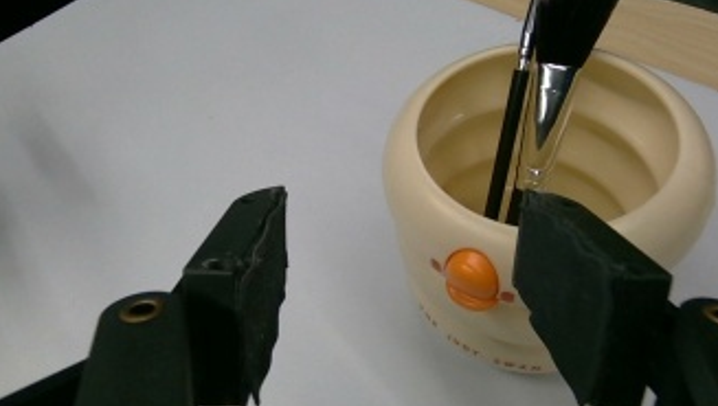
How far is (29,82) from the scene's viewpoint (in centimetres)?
42.3

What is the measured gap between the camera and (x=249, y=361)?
0.241 feet

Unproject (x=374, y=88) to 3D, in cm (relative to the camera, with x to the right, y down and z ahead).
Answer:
(1.1, -7.8, 32.4)

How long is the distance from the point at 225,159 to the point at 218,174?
0.042 ft

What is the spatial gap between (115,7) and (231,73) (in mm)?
205

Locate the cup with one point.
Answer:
(440, 167)

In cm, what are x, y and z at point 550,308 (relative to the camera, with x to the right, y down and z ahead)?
(3.4, 1.9, 8.5)

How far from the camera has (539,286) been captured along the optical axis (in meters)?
0.089

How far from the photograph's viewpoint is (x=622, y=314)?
0.069 m

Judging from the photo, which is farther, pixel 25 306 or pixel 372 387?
pixel 25 306

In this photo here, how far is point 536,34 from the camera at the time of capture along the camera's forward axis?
160mm

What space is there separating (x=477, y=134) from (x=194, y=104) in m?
0.234

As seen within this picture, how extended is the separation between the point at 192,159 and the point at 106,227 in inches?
2.71

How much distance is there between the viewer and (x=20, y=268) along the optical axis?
11.78 inches

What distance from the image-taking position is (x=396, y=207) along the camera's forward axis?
15.8 cm

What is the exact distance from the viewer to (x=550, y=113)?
164mm

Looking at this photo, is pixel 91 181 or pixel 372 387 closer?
pixel 372 387

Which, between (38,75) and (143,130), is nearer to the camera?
(143,130)
